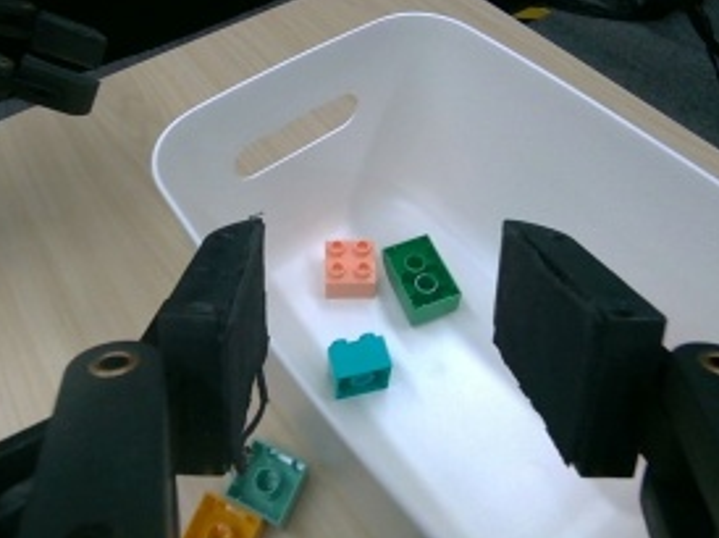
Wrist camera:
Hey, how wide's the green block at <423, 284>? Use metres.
Maybe 0.03 m.
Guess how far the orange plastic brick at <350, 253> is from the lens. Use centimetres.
It's 36 cm away.
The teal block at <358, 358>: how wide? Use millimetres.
Somewhere near 33 mm.
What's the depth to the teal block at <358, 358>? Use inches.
Around 12 in.
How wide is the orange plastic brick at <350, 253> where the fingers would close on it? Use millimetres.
About 31 mm, judging by the image.
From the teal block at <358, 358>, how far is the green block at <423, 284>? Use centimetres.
Just about 7 cm.
